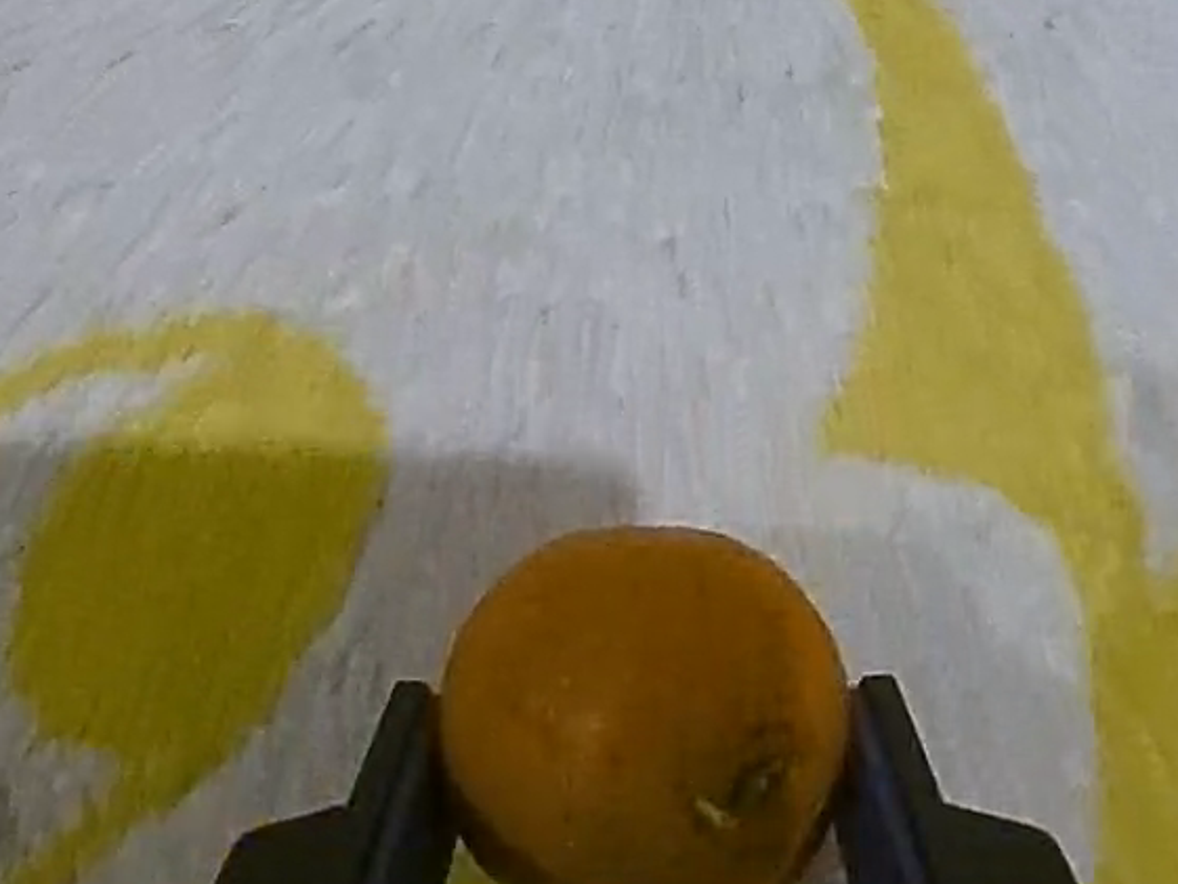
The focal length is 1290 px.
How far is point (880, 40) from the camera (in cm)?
17.3
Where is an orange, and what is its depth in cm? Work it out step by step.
Position in the image: (639, 710)
Edge pixels: (445, 667), (836, 781)
Apparent size = √((836 − 445)² + (781 − 667)²) = 407 px
True size ≈ 3.5 cm
Distance from the camera = focal length × true size ÷ apparent size = 1290 × 3.5 ÷ 407 = 11.1 cm
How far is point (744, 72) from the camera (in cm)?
16.9
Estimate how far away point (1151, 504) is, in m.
0.159
